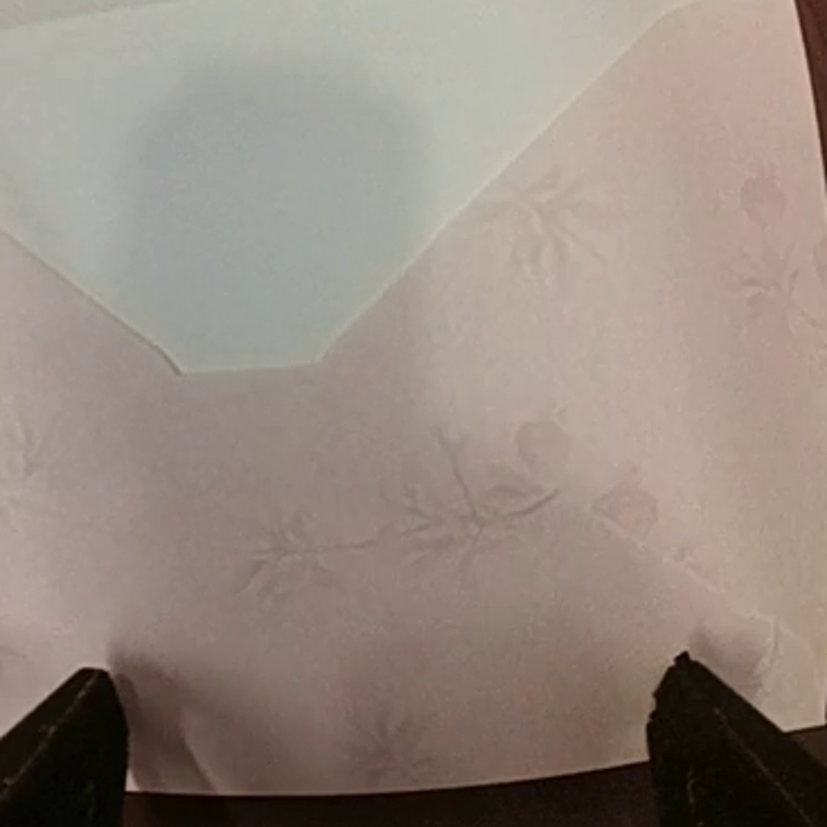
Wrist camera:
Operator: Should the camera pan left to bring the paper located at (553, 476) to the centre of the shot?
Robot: no
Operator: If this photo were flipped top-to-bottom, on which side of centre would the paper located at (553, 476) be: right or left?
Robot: right
